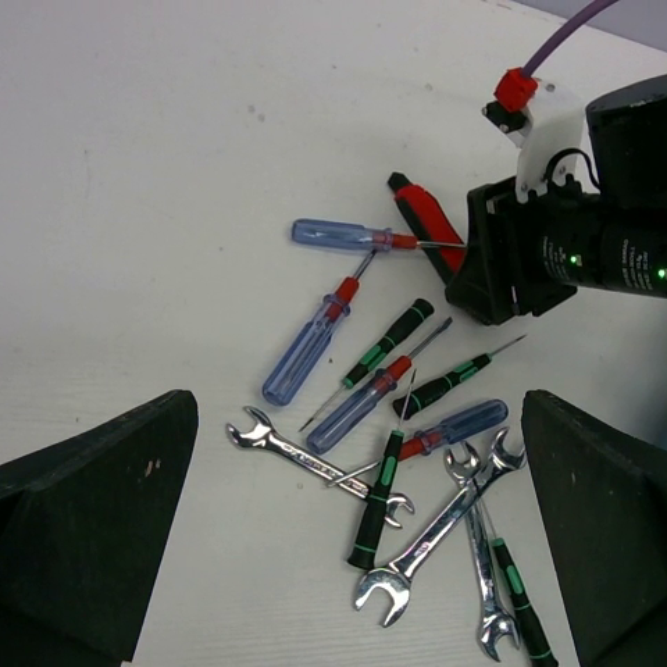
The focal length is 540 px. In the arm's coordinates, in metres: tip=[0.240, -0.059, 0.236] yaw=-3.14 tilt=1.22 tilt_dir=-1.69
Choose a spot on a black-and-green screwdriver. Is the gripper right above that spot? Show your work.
Black-and-green screwdriver: at (425, 395)
Going straight down, the gripper lands at: (259, 473)
Gap right in the image ≈ 0.121 m
Gap up in the image ≈ 0.062 m
Image right, in the arm's axes = (cos(yaw), sin(yaw)) = (cos(-3.14), sin(-3.14)) = (-1.000, -0.002)
Image up, in the arm's axes = (-sin(yaw), cos(yaw)) = (0.002, -1.000)
Move = gap right * image right + gap up * image up = 0.121 * (-1.000, -0.002) + 0.062 * (0.002, -1.000) = (-0.121, -0.062) m
New position = tip + move = (0.240, -0.059) + (-0.121, -0.062) = (0.119, -0.121) m
Length of the move = sqrt((-0.121)^2 + (-0.062)^2) = 0.136 m
Lined up (within 0.02 m)? 0.136 >= 0.02, so no
